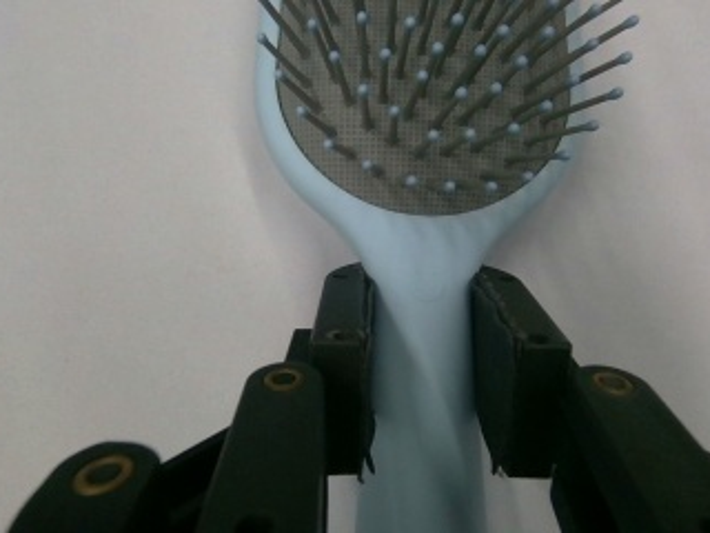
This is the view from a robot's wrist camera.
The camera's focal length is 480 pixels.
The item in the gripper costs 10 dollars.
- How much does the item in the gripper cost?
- It costs 10 dollars.
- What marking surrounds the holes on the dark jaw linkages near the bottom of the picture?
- The holes are surrounded by brass-coloured rings.
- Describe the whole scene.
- A light blue hairbrush with a grey pad and ball-tipped bristles lies against a plain, pale surface. Two black gripper jaws with brass-coloured rings on their linkages sit on either side of its handle.
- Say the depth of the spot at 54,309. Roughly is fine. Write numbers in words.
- One hundred eighteen millimetres
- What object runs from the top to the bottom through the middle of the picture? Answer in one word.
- Hairbrush
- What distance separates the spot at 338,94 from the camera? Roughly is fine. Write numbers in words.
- Eighty-four millimetres
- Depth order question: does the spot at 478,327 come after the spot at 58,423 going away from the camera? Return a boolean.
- False
